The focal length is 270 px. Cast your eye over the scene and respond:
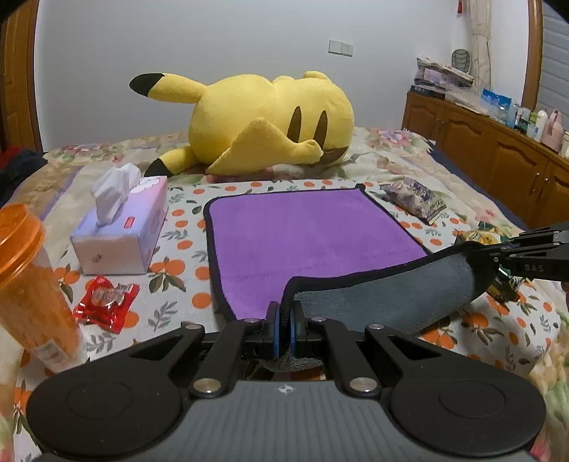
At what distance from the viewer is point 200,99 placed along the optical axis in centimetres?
47.0

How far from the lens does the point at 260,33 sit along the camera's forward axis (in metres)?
1.153

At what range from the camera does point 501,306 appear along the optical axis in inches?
10.54

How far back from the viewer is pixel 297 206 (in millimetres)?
414

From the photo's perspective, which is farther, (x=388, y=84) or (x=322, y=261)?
(x=388, y=84)

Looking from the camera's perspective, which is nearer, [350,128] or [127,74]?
[350,128]

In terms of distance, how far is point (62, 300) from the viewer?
0.152 meters

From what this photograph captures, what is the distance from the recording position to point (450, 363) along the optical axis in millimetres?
63

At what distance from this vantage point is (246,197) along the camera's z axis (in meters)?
0.426

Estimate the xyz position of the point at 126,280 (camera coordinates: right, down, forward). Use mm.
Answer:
(-178, 39, 251)

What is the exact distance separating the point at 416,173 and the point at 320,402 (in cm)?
78.0

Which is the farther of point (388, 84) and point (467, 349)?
point (388, 84)

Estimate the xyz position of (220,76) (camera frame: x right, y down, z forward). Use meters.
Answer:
(-0.387, -0.974, 1.264)

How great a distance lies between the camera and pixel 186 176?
0.519 m

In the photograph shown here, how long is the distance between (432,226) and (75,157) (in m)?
0.902

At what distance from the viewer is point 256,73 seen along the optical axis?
1.308m

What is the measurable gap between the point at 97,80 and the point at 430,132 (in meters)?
2.134

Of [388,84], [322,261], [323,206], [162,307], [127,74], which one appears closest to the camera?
[162,307]

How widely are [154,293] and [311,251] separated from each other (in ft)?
0.619

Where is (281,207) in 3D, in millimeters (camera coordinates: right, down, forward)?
(-9, -60, 407)

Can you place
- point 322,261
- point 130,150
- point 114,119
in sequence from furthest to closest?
point 114,119
point 130,150
point 322,261

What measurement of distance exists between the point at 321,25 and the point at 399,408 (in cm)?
180.8

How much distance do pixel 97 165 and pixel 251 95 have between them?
44.4cm
